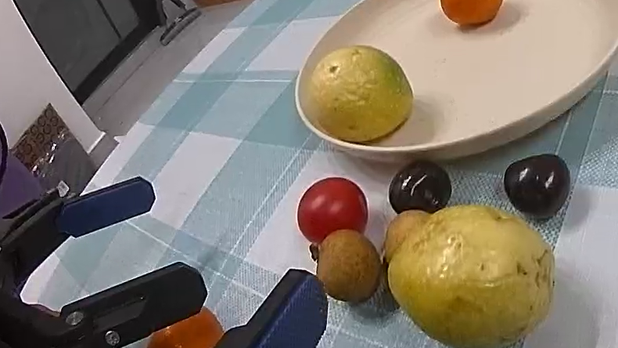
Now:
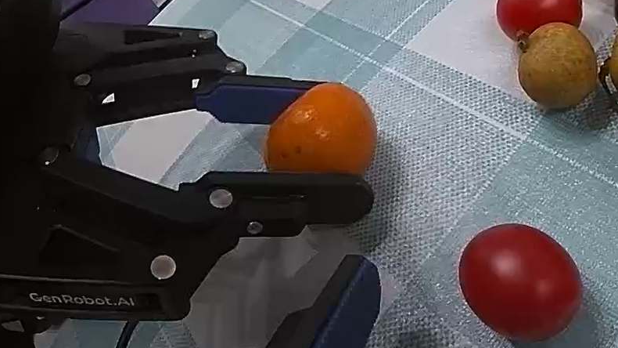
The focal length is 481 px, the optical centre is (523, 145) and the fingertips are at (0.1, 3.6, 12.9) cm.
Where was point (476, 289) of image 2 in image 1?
out of view
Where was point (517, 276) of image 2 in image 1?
out of view
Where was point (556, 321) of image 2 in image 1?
out of view
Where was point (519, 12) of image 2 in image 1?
[313, 223]
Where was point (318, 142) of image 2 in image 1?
out of view
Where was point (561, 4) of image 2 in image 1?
[344, 209]
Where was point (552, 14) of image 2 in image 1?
[337, 221]
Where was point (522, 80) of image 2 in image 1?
[321, 286]
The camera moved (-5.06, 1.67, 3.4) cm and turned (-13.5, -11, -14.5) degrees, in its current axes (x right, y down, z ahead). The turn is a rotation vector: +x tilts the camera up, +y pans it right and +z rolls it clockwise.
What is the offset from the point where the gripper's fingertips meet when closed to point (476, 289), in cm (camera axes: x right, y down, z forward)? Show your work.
Same point in image 1: out of view, so can't triangulate
Estimated depth ≈ 11.1 cm
Right of the camera = (x - centre x) × depth / focal length = (476 - 523) × 11.1 / 481 = -1.1 cm
Down from the camera = (y - centre y) × depth / focal length = (289 - 145) × 11.1 / 481 = 3.3 cm
From the fingertips = (right, down, depth) - fingertips = (-1.1, 3.3, 11.1) - (0.1, 3.6, 12.9) = (-1.2, -0.3, -1.8) cm
Between the fingers? yes
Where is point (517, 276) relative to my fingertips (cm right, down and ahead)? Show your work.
Same point in image 1: out of view, so can't triangulate
Estimated depth ≈ 10.8 cm
Right of the camera = (x - centre x) × depth / focal length = (517 - 523) × 10.8 / 481 = -0.1 cm
Down from the camera = (y - centre y) × depth / focal length = (276 - 145) × 10.8 / 481 = 2.9 cm
From the fingertips = (right, down, depth) - fingertips = (-0.1, 2.9, 10.8) - (0.1, 3.6, 12.9) = (-0.2, -0.7, -2.1) cm
Between the fingers? maybe
